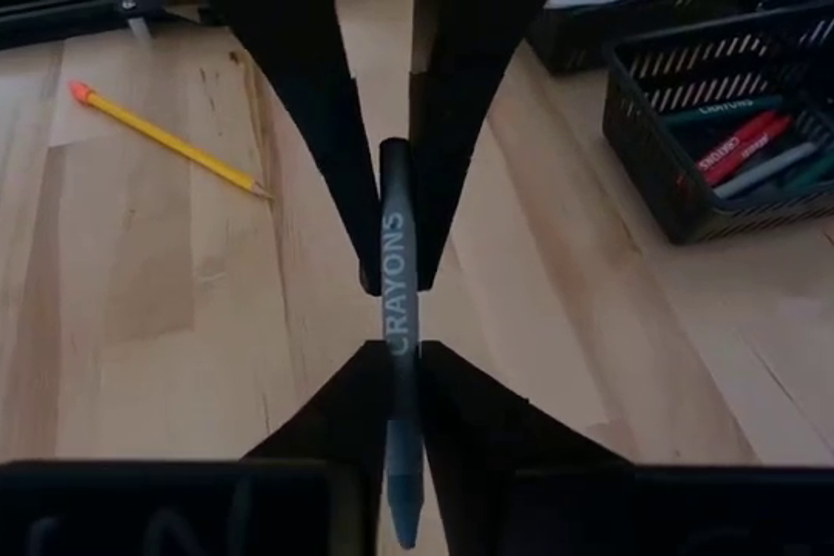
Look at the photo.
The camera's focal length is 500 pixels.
Query: How far should I advance the hand so its fingertips are level with the yellow pencil?
Result: 26.6 cm
Query: How much approach distance remains between the fingertips and the grey-blue crayon @ <399, 244>?
Result: 0.7 cm
Query: Using the camera on my hand, how far up or down is the yellow pencil from where I point?
Result: up: 6.1 cm
Query: Where's the yellow pencil relative to the claw, left or right?
Result: left
